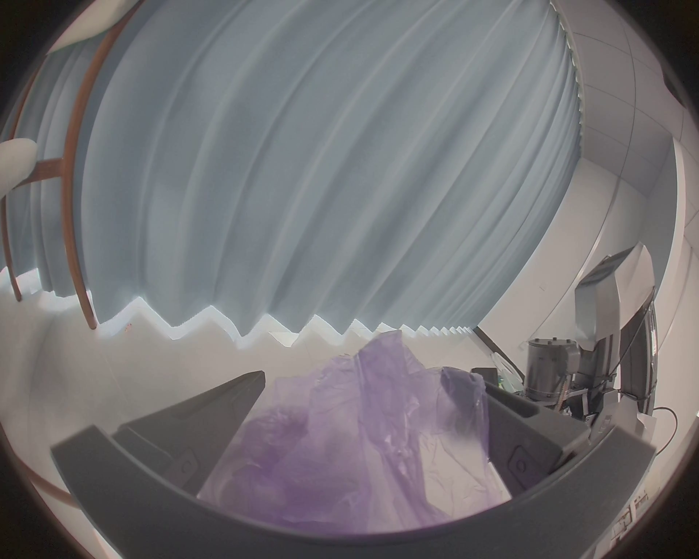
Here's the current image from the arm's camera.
Q1. Find the depth of the spot at 387,166. (in centimeters) Answer in a sentence.
A1. That's 39.2 cm.

Q2. What's the camera depth reading for the spot at 227,217, in centimeters? Answer in a sentence.
A2. That's 35.9 cm.

Q3. Please estimate how far the spot at 438,334 lies from the spot at 242,258. (in centimeters) Tell me briefly.
A3. Roughly 139.4 cm in a straight line.

Q4. Work out which of the spot at 413,233 and the spot at 390,179 is closer to the camera. Tell me briefly.
A4. Closer: the spot at 390,179

Q5. depth from camera for the spot at 438,334
(in centimeters) Tell me briefly.
A5. Around 132.8 cm.

Q6. How far apart, point to point, are the spot at 387,166 and the spot at 390,179, in centimeters? Tell me briefly.
A6. About 3.2 cm apart.

Q7. Please tell me whether the spot at 242,258 or the spot at 499,286 is farther from the camera. Answer in a sentence.
A7. It would be the spot at 499,286.

